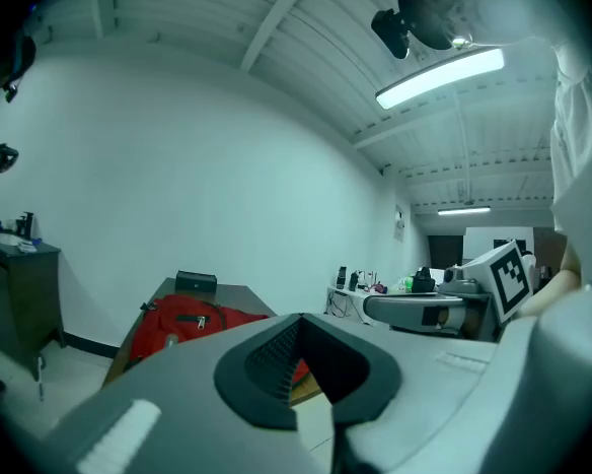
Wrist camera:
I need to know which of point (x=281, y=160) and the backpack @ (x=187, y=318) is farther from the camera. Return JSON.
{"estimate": "point (x=281, y=160)"}
